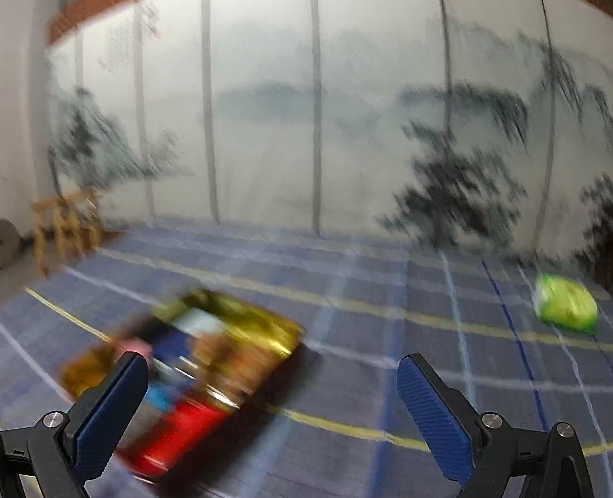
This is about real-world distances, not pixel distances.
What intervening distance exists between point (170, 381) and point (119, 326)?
179 millimetres

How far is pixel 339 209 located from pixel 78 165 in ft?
5.750

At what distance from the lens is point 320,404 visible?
28.9 cm

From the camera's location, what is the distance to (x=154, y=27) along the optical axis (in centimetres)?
112.8

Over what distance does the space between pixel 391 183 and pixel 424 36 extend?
0.604m

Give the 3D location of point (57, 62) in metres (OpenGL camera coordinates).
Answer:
(-1.667, 1.363, -1.296)

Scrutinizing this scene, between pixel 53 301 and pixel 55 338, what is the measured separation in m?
0.130

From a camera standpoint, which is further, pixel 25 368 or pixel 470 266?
pixel 470 266

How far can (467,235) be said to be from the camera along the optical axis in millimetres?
1111

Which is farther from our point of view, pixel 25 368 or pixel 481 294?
pixel 481 294

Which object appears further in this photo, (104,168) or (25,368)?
(104,168)

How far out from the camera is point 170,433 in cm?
22.3

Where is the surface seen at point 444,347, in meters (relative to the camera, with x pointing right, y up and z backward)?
(0.191, -0.130, -0.371)

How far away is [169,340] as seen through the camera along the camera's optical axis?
0.341 m

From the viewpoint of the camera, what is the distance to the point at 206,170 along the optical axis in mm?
1353

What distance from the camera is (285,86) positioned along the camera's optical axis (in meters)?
1.105

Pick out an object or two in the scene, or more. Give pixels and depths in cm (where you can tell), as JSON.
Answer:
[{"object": "snack tin", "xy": [181, 377], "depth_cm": 26.5}, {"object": "green packet", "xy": [565, 303]}]

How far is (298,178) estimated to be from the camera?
1.242 metres
